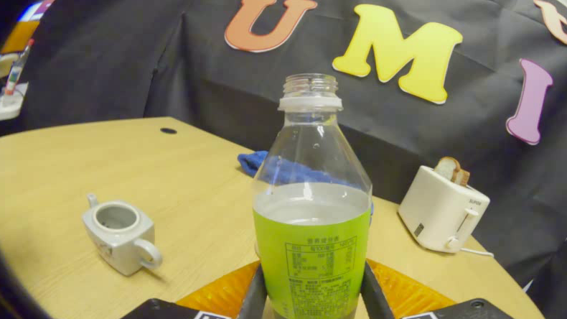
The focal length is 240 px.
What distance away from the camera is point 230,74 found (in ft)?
2.574

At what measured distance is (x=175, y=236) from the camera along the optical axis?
0.270 m

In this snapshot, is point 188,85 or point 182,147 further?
point 188,85

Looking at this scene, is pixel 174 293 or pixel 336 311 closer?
pixel 336 311

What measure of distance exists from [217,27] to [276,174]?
39.44 inches

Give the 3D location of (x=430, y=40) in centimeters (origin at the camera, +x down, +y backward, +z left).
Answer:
(-41.4, -50.0, -42.4)

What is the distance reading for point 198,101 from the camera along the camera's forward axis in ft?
2.813

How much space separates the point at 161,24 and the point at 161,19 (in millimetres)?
32

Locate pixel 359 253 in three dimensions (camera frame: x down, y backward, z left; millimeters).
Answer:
(55, -103, -37)

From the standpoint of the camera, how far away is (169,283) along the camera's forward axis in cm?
18.6

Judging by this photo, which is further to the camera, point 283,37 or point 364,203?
point 283,37

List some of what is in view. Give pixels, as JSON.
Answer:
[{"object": "water bottle", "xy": [312, 234]}, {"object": "counter", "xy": [72, 177]}]

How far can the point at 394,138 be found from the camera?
56.7cm

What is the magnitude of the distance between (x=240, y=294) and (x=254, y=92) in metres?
0.735

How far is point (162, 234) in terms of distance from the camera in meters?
0.265

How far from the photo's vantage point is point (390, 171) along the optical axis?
1.931 ft

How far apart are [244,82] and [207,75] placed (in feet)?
0.636

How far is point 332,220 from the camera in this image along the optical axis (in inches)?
3.67
